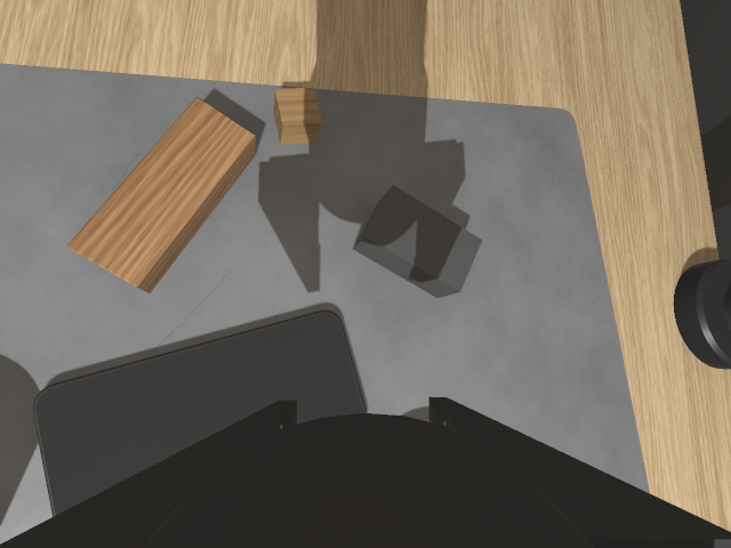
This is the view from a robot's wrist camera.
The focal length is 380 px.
<question>Give me the in-plane correction for aiming the gripper at the block located at (167, 196). Tell me briefly.</question>
<answer>4.0 inches left and 3.8 inches up, roughly.</answer>
<question>Is the phone located at (187, 401) less than 1.8 inches from the gripper's fingertips? (Y/N)</question>
<answer>N</answer>
<question>Tell me the sideways offset of the block located at (418, 243) relative to the end effector. Tell me briefly.</question>
<answer>From here, 1.3 inches right.</answer>
<question>Measure the sideways offset of the block located at (297, 115) from the jaws. Tell me briefly.</question>
<answer>Should be 1.5 inches left.</answer>
<question>Is the point at (340, 254) leftward or rightward of the gripper? Tell me briefly.</question>
<answer>My answer: left.</answer>
<question>Estimate the distance from the fingertips to the point at (171, 429). Answer in a sentence.</question>
<answer>The fingertips are 4.5 inches from the point at (171, 429).</answer>
<question>Where's the point at (650, 389) relative to the claw, left or right? Tell me briefly.</question>
<answer>The point at (650, 389)? right.</answer>
<question>How far forward until the jaws are level with the block located at (167, 196)? Tell me briefly.</question>
<answer>Still 1.9 inches.</answer>
